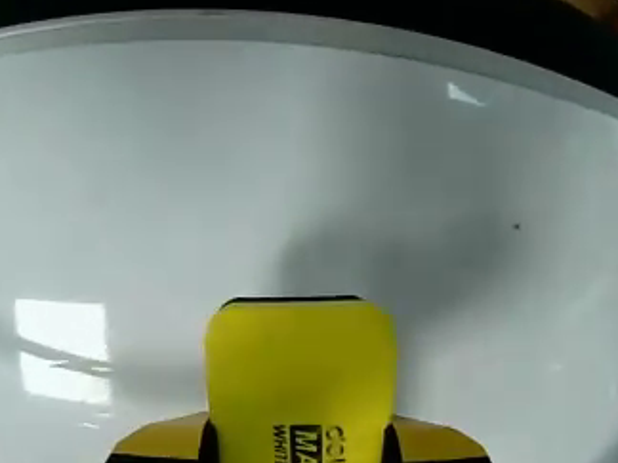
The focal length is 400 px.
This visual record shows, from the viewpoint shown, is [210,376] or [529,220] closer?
[210,376]

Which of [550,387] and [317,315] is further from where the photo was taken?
[550,387]

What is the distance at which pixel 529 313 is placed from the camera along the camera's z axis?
191 mm

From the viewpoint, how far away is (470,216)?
0.183 metres

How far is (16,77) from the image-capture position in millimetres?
145

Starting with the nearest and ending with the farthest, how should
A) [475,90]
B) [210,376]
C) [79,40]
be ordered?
[210,376] → [79,40] → [475,90]

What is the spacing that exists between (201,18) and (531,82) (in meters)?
0.176

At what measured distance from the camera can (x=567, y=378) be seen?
0.199m

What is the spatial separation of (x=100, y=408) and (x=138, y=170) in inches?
4.29

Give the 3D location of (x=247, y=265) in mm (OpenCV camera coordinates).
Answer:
(-26, 14, 165)

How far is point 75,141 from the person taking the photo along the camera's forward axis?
5.96 inches

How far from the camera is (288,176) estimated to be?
16.8 centimetres

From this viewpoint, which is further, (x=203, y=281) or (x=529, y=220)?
(x=529, y=220)

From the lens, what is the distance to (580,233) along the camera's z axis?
19.8 cm

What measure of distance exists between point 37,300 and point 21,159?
64 millimetres

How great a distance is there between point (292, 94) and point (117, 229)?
94mm

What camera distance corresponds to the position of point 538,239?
19.1cm

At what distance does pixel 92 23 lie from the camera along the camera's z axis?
15.1 centimetres

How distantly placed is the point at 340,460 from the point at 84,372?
12.5 cm

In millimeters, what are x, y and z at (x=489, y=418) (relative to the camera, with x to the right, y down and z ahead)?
(100, 101, 188)

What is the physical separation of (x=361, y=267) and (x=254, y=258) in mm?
46

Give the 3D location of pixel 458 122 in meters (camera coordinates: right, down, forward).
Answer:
(0.073, -0.053, 0.182)

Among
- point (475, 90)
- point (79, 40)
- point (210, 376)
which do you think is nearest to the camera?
point (210, 376)
